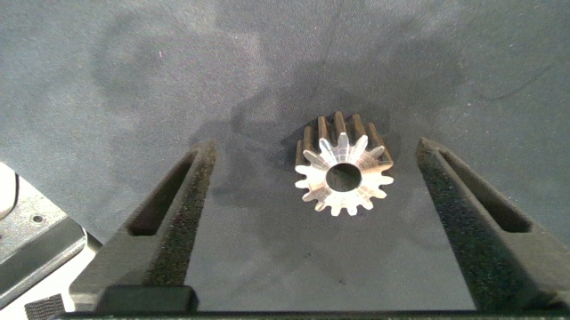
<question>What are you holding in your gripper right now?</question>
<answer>Nothing</answer>
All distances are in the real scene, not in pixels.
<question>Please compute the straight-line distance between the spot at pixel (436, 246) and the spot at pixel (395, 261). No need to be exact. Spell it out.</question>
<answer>Three centimetres</answer>
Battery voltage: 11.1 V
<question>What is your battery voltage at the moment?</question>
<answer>My battery voltage is 11.1 V.</answer>
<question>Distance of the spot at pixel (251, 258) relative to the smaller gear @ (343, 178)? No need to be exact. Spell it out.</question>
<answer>Nine centimetres</answer>
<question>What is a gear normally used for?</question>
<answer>It is used to pass on rotation and force by meshing with other toothed parts.</answer>
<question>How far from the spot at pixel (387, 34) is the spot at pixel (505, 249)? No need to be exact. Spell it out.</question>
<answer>Nine centimetres</answer>
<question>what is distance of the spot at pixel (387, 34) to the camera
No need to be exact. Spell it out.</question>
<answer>Twelve centimetres</answer>
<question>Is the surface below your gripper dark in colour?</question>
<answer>Yes, it is dark grey.</answer>
